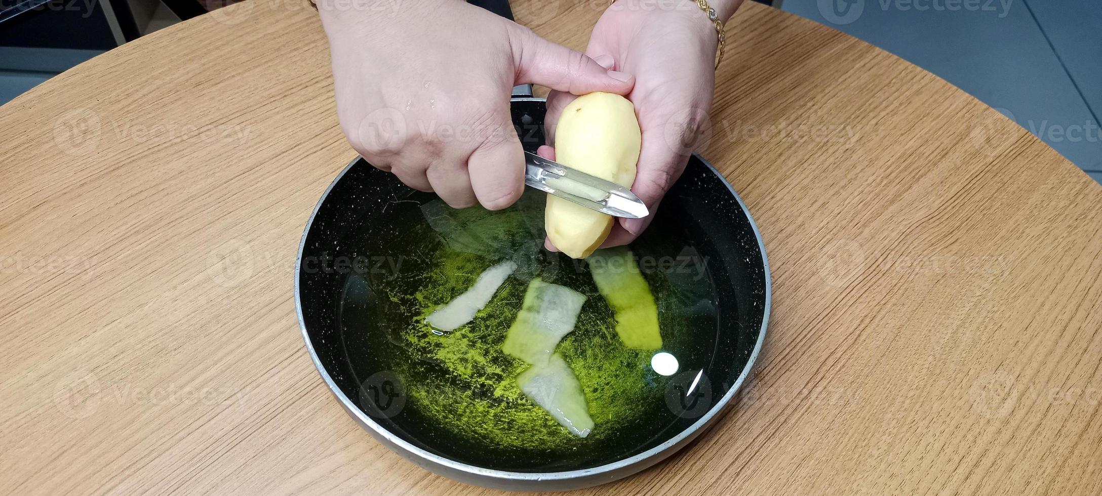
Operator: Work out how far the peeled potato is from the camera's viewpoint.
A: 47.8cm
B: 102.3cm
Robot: A: 47.8cm
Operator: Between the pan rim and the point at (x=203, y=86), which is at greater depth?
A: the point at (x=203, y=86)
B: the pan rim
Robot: A: the point at (x=203, y=86)
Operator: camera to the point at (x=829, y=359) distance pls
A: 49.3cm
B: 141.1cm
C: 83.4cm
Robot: A: 49.3cm
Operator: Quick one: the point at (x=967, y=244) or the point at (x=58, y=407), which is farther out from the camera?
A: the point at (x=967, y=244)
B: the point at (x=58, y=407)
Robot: A: the point at (x=967, y=244)
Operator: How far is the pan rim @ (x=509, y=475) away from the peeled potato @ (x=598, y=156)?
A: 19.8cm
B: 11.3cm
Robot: A: 19.8cm
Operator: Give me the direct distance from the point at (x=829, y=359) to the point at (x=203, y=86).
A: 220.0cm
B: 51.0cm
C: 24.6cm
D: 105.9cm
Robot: B: 51.0cm
